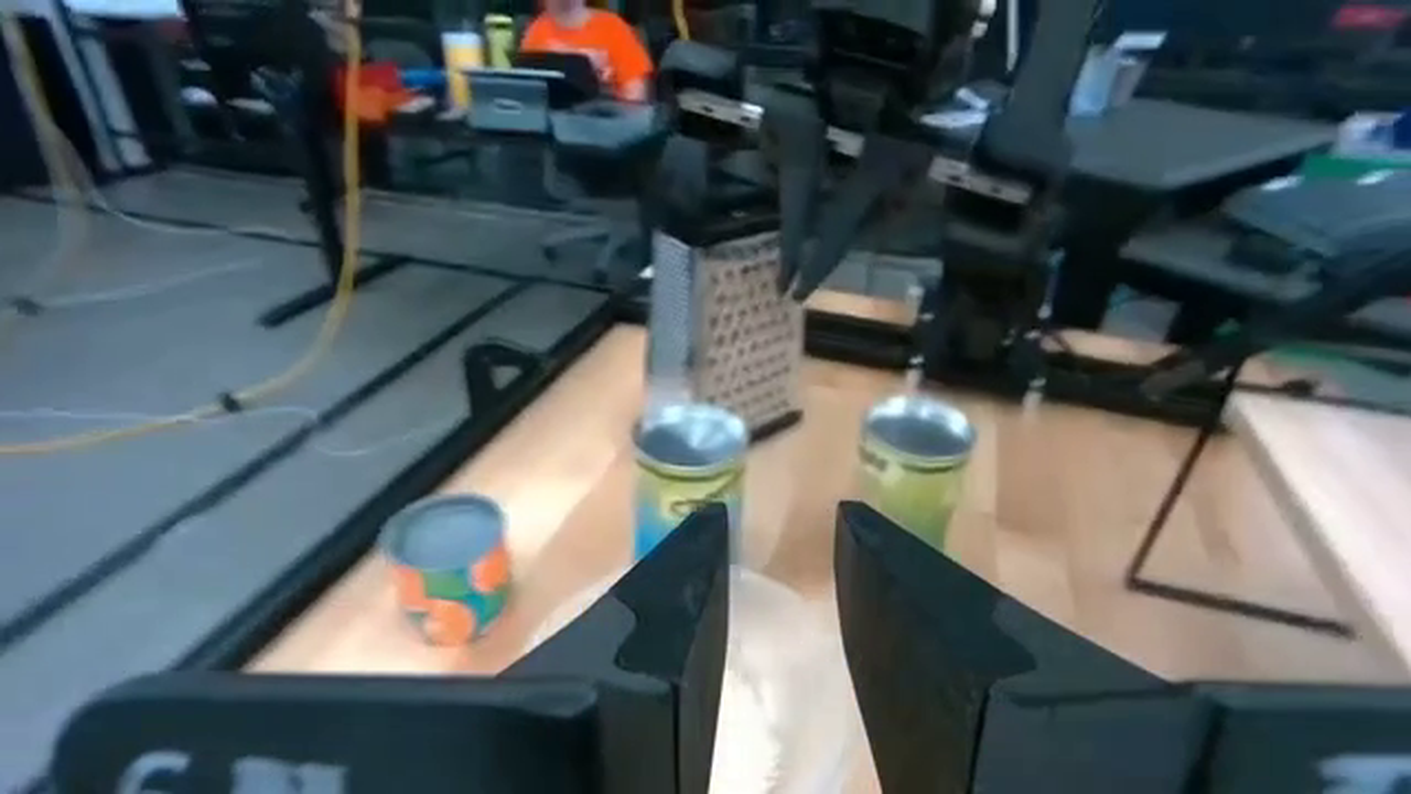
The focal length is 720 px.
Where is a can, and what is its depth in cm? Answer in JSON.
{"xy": [688, 437], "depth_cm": 41.9}
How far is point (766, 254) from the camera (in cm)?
50.9
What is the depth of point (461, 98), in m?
2.092
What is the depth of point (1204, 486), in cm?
55.0
